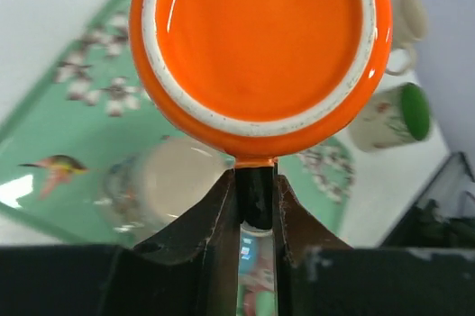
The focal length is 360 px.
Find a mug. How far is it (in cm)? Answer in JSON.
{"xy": [395, 118], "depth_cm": 56.3}
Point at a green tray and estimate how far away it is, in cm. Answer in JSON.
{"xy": [59, 121], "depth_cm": 36.2}
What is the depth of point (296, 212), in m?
0.098
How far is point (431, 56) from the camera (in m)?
0.828
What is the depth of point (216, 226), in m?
0.089
